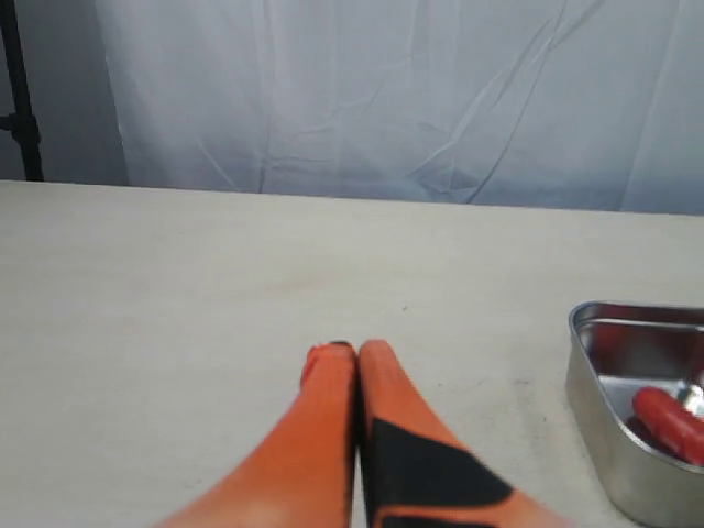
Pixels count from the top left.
Q: The gripper should point straight at the red sausage at (668, 420). How far must it move in each in-plane direction? (in cm)
A: right: 20.7 centimetres / down: 16.6 centimetres
Q: Is the red sausage at (668, 420) beyond where the jaws end up after a 10 centimetres advance along their pointing direction?
A: yep
